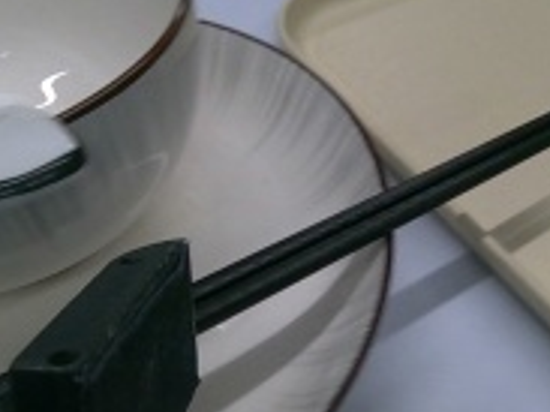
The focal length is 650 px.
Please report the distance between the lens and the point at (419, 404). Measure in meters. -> 0.154
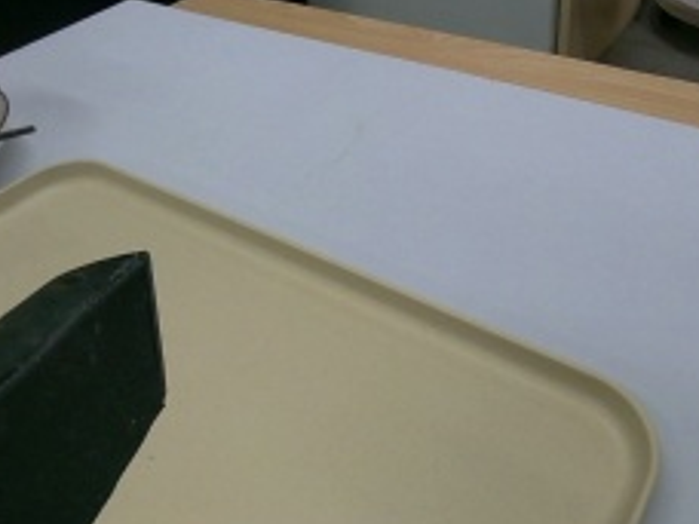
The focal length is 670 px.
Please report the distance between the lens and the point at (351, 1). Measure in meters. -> 1.616
